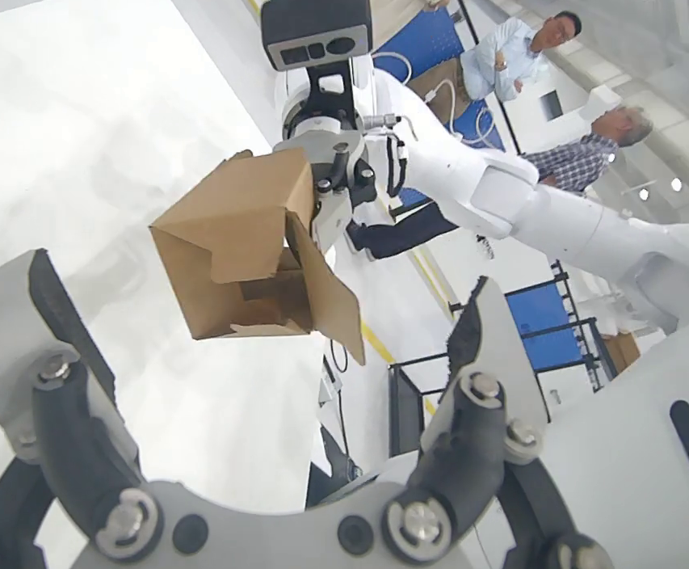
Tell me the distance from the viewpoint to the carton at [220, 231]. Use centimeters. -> 18.7 centimeters from the camera.
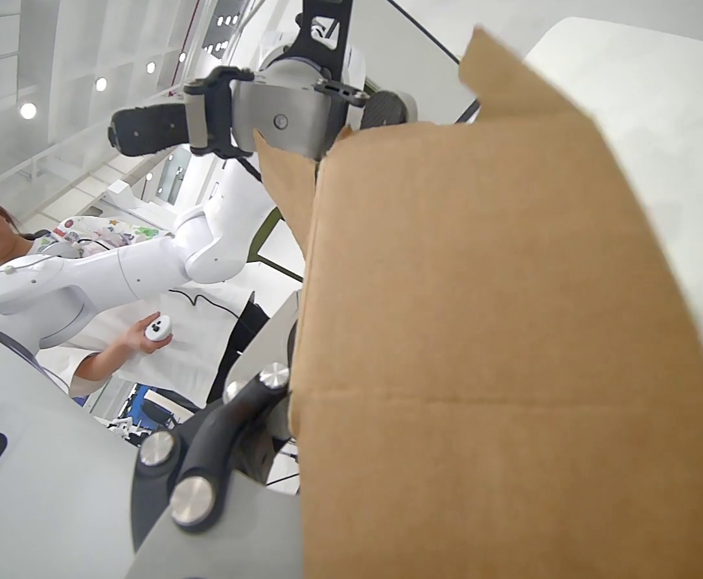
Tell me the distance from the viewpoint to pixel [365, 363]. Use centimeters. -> 5.9 centimeters from the camera.
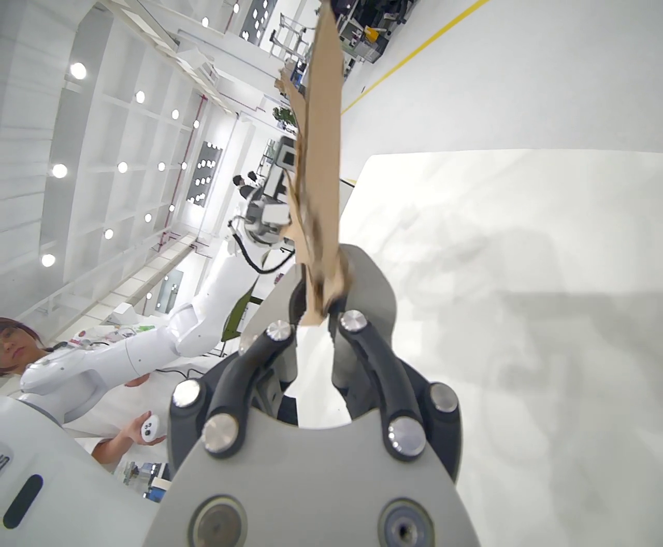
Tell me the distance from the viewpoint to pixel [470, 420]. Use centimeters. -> 20.0 centimeters from the camera.
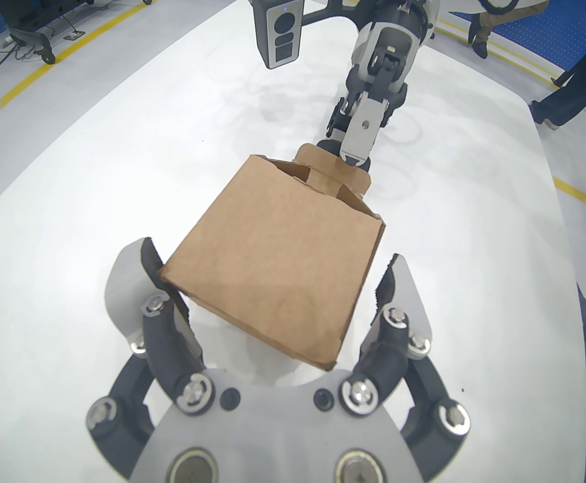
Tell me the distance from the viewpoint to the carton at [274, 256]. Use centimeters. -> 9.7 centimeters from the camera.
